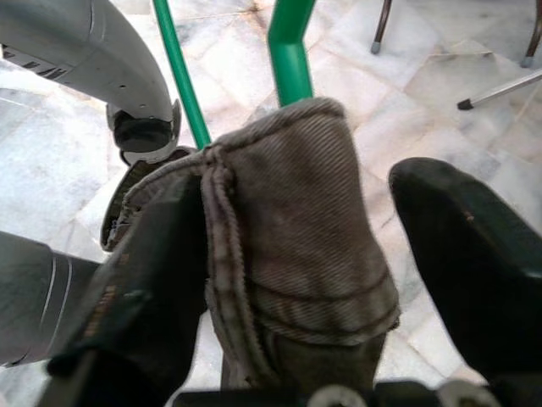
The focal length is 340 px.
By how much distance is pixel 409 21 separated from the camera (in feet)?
3.310

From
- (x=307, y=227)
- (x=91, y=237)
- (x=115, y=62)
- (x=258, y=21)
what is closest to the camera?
(x=307, y=227)

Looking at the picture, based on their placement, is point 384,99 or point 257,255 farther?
point 384,99

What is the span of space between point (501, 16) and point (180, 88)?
4.106ft

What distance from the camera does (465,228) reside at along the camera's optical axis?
2.61 inches

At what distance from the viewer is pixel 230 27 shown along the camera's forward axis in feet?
3.235

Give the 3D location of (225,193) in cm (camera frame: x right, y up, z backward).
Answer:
(-1.0, 0.1, -7.8)

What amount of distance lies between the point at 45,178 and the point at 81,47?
695mm

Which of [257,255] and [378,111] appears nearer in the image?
[257,255]

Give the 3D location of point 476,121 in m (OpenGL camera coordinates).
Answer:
(0.561, 0.214, -0.926)

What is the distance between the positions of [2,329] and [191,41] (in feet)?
2.983

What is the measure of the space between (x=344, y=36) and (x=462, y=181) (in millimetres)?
1042

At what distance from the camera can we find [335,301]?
7.5cm

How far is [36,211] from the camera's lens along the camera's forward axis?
81.4cm

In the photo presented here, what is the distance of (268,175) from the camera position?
0.248 ft

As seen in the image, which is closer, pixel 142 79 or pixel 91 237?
pixel 142 79

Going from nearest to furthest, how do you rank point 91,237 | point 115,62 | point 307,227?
point 307,227 → point 115,62 → point 91,237

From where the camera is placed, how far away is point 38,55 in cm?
27.4

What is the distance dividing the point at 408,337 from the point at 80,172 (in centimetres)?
88.0

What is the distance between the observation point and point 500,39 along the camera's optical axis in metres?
1.009

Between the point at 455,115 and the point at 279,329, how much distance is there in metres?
1.019

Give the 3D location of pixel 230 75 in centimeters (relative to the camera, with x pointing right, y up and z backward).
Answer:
(-11.1, 34.7, -94.6)

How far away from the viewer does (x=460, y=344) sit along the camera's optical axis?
0.240 ft
